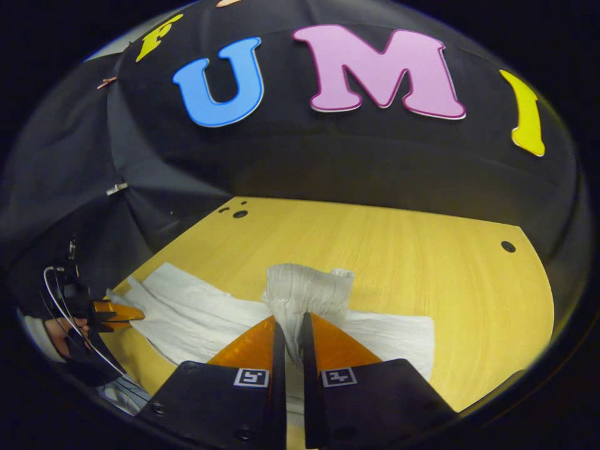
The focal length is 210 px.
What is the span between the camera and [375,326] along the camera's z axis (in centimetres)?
24.4

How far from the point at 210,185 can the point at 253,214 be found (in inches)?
11.46

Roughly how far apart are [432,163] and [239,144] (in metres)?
0.60

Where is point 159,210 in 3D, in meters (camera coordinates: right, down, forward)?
(-0.668, -0.081, 0.782)

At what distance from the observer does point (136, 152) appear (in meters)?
0.64

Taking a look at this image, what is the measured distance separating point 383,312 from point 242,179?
66.7 centimetres

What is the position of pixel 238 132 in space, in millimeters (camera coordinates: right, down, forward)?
(-200, -348, 578)

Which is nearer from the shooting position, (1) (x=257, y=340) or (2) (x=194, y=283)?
(1) (x=257, y=340)

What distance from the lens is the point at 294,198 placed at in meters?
0.72

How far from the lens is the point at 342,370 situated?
0.200 ft

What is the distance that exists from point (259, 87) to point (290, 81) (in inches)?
3.96

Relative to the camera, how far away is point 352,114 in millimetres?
427

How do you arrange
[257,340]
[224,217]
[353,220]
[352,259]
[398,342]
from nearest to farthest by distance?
[257,340]
[398,342]
[352,259]
[353,220]
[224,217]

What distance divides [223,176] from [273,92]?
0.42 m

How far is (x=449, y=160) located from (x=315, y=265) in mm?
468

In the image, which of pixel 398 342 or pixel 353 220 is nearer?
pixel 398 342

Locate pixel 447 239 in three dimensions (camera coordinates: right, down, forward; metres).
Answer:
(0.365, 0.038, 0.395)

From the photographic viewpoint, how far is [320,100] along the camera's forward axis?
42.6 cm

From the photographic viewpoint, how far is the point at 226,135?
59.7cm

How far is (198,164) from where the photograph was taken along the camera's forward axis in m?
0.73

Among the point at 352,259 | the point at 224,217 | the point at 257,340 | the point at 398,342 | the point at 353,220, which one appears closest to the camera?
the point at 257,340

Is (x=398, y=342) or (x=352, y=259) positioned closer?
(x=398, y=342)

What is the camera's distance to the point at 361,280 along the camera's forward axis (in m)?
0.35
